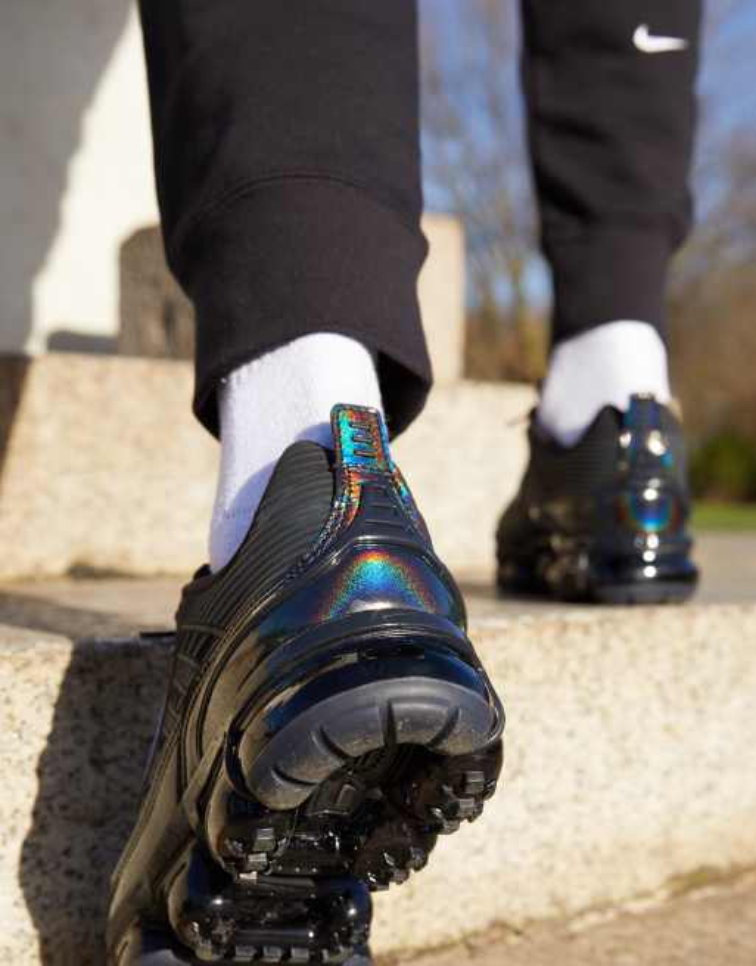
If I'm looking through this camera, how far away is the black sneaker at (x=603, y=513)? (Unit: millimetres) 1113 millimetres.
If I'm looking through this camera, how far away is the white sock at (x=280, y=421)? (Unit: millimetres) 793 millimetres.
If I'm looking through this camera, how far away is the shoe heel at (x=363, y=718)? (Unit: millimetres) 671 millimetres.
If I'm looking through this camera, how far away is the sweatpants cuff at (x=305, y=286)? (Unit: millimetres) 771 millimetres.
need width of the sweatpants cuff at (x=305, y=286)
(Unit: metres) 0.109 metres.
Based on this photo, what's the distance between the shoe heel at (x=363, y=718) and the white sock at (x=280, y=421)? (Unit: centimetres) 17.3 centimetres.
